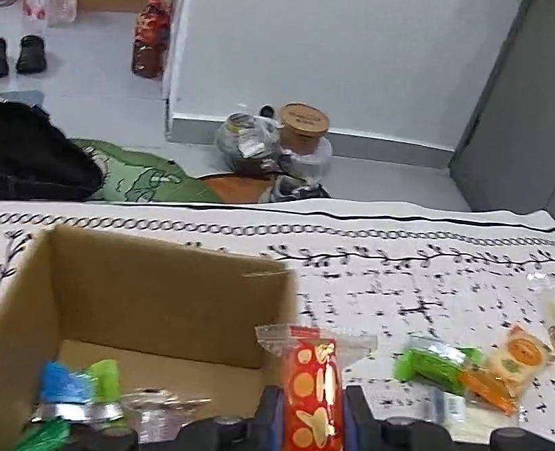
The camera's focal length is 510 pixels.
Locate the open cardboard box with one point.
(157, 293)
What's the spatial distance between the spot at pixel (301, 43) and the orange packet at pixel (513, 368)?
approx 3.8 feet
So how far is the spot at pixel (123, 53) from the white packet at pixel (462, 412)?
My estimate is 6.1 feet.
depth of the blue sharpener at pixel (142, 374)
I don't see any blue sharpener in this image.
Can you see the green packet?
yes
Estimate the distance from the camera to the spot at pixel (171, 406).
Depth: 0.9 feet.
